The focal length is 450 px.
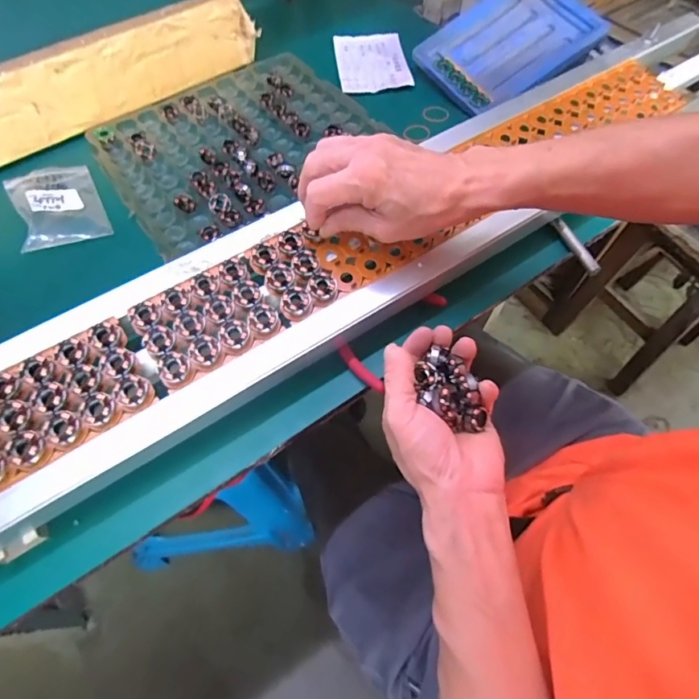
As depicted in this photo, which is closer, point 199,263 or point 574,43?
point 199,263

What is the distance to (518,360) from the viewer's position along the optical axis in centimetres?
64.5

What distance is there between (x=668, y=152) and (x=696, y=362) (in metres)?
1.128

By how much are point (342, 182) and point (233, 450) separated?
235 mm

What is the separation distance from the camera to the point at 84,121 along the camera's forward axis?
0.548m

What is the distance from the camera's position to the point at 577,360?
121.0 centimetres

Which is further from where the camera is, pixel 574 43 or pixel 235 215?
pixel 574 43

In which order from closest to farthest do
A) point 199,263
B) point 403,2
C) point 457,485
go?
point 457,485, point 199,263, point 403,2

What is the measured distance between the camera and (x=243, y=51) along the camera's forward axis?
2.028ft

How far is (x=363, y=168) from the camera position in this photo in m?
0.320

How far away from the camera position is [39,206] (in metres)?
0.475

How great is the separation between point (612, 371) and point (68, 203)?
4.071 ft

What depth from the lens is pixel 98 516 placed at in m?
0.355

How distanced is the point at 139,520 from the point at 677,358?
4.361 ft

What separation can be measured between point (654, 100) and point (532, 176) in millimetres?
307

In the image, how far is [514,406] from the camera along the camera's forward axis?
1.918 ft

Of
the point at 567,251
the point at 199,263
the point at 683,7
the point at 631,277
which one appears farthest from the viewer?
the point at 631,277

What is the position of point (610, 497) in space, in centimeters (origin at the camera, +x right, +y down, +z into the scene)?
(20.3, 11.5, 35.8)

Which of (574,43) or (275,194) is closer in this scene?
(275,194)

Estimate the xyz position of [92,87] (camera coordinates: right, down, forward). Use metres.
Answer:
(-0.314, -0.322, 0.532)

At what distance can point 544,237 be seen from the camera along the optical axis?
18.78 inches

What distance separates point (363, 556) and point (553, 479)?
0.235 m

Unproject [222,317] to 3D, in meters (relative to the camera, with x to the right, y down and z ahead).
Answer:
(-0.101, -0.026, 0.355)
